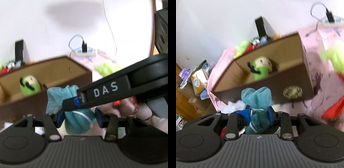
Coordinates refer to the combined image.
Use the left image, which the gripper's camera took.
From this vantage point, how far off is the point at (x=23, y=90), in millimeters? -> It's 285 mm away.
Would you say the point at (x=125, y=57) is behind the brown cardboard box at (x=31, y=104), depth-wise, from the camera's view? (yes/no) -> yes
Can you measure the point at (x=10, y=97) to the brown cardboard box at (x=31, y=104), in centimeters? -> Straight line: 24.8 cm.
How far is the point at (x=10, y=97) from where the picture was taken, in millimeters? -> Estimated at 328 mm.
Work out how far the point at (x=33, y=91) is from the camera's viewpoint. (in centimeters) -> The point at (x=33, y=91) sits about 27.6 cm away.
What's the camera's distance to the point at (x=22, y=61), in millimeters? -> About 616 mm from the camera.
